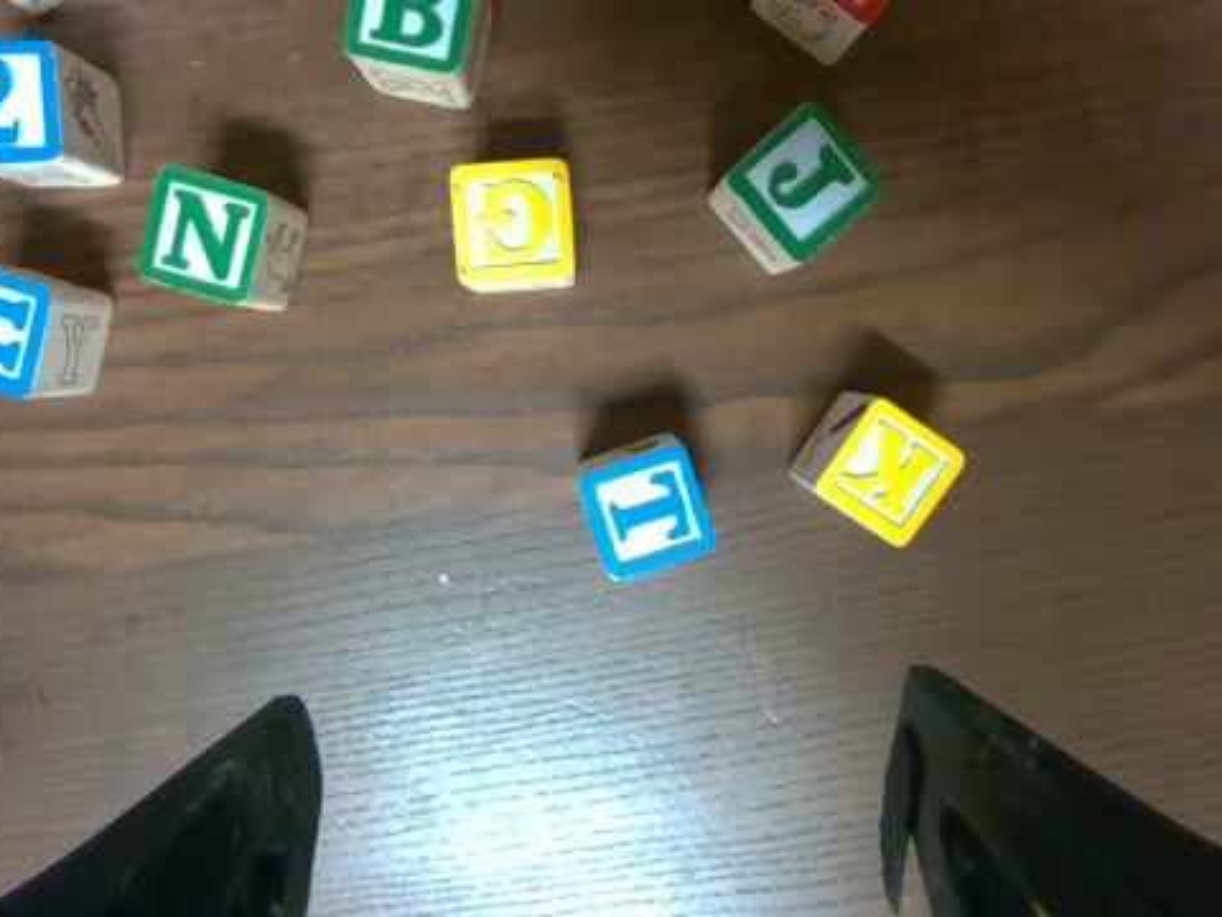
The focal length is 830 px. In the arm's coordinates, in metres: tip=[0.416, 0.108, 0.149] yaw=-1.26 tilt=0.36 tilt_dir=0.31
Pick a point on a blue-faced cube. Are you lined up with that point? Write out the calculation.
Blue-faced cube: at (640, 485)
Spot straight below the gripper: (587, 536)
Gap right in the picture ≈ 0.014 m
Gap up in the picture ≈ 0.018 m
Picture right, in the arm's axes = (cos(yaw), sin(yaw)) = (cos(-1.26), sin(-1.26)) = (0.306, -0.952)
Picture up, in the arm's axes = (-sin(yaw), cos(yaw)) = (0.952, 0.306)
Move = gap right · picture right + gap up · picture up = 0.014 · (0.306, -0.952) + 0.018 · (0.952, 0.306) = (0.021, -0.008) m
Goal = tip + move = (0.416, 0.108) + (0.021, -0.008) = (0.437, 0.100) m
Length of the move = √(0.021² + (-0.008)²) = 0.022 m
Lined up (within 0.02 m)? 0.022 ≥ 0.02, so no
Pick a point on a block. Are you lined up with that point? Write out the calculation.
Block: at (800, 189)
Spot straight below the gripper: (587, 536)
Gap right in the picture ≈ 0.055 m
Gap up in the picture ≈ 0.095 m
Picture right, in the arm's axes = (cos(yaw), sin(yaw)) = (cos(-1.26), sin(-1.26)) = (0.306, -0.952)
Picture up, in the arm's axes = (-sin(yaw), cos(yaw)) = (0.952, 0.306)
Move = gap right · picture right + gap up · picture up = 0.055 · (0.306, -0.952) + 0.095 · (0.952, 0.306) = (0.107, -0.023) m
Goal = tip + move = (0.416, 0.108) + (0.107, -0.023) = (0.523, 0.085) m
Length of the move = √(0.107² + (-0.023)²) = 0.109 m
Lined up (within 0.02 m)? 0.109 ≥ 0.02, so no
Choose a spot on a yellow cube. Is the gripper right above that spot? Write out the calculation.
Yellow cube: at (510, 194)
Spot straight below the gripper: (587, 536)
Gap right in the picture ≈ -0.020 m
Gap up in the picture ≈ 0.092 m
Picture right, in the arm's axes = (cos(yaw), sin(yaw)) = (cos(-1.26), sin(-1.26)) = (0.306, -0.952)
Picture up, in the arm's axes = (-sin(yaw), cos(yaw)) = (0.952, 0.306)
Move = gap right · picture right + gap up · picture up = -0.020 · (0.306, -0.952) + 0.092 · (0.952, 0.306) = (0.081, 0.047) m
Goal = tip + move = (0.416, 0.108) + (0.081, 0.047) = (0.497, 0.155) m
Length of the move = √(0.081² + 0.047²) = 0.094 m
Lined up (within 0.02 m)? 0.094 ≥ 0.02, so no
